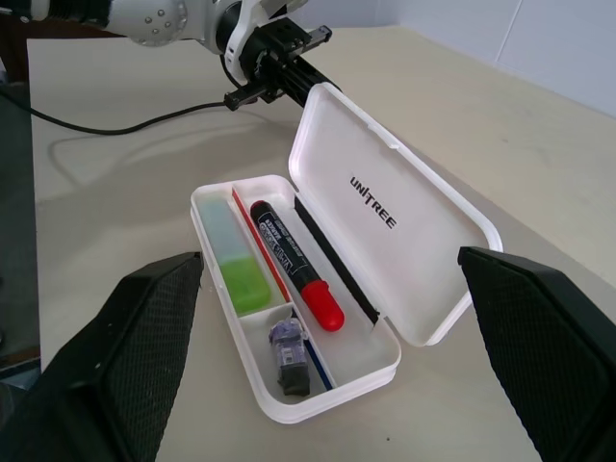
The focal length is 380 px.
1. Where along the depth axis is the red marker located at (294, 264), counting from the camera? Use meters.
It's 0.263 m away.
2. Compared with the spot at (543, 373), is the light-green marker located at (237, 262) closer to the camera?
No
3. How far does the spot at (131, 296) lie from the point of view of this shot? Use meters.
About 0.070 m from the camera.
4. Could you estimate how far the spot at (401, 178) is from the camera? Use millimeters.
225 mm.
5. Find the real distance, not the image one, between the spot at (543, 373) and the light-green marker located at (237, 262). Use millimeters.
Looks like 210 mm.
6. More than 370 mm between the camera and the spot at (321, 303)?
No
